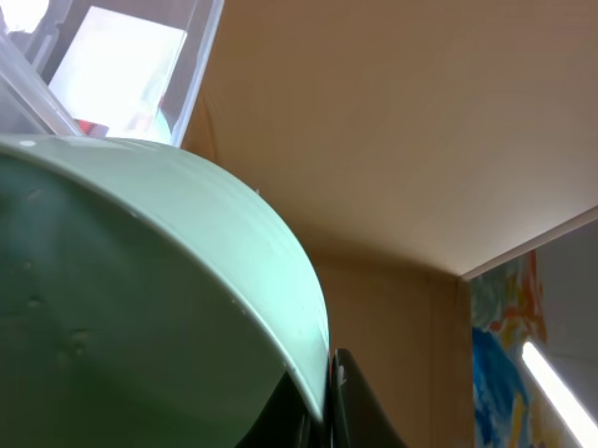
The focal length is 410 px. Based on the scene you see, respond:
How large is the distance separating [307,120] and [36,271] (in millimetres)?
553

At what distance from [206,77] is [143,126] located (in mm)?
407

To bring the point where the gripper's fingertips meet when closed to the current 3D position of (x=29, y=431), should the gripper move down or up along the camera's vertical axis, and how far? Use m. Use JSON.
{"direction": "down", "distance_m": 0.031}

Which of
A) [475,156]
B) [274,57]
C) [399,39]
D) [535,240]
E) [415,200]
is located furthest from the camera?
[535,240]

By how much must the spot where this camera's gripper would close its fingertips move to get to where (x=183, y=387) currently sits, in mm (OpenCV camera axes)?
(-48, 26, 55)

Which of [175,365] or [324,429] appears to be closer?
[324,429]

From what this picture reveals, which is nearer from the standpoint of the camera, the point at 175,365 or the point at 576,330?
the point at 175,365

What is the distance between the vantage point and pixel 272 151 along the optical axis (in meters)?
0.750

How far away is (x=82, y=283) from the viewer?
0.475 feet

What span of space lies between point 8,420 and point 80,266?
0.162 ft

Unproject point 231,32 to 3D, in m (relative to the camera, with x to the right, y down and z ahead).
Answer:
(-0.084, -0.240, 0.513)

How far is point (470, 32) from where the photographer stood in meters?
0.452

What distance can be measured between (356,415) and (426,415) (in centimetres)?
109.9

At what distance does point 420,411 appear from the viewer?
1.010 m

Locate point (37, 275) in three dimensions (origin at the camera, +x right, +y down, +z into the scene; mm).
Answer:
(-86, 17, 139)

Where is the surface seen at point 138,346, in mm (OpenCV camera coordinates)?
(-58, 45, 151)

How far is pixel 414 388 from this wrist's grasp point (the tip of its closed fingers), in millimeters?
1055

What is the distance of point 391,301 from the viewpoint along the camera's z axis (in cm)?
108.3

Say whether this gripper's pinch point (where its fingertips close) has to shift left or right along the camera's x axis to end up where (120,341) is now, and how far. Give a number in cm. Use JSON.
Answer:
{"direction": "left", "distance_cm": 7.1}

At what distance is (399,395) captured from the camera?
1021mm

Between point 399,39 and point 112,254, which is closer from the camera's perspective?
point 112,254

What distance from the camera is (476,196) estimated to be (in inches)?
29.79

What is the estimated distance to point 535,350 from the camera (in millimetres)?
2084

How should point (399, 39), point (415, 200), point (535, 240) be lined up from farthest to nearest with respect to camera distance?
point (535, 240) > point (415, 200) > point (399, 39)

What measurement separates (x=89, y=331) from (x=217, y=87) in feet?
1.732

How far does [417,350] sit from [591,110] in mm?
732

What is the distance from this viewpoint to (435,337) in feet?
3.489
